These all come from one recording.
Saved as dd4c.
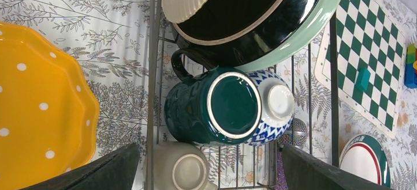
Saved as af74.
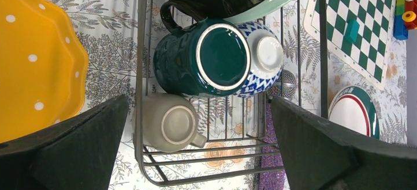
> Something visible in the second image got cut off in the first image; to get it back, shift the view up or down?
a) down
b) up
a)
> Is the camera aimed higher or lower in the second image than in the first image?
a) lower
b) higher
a)
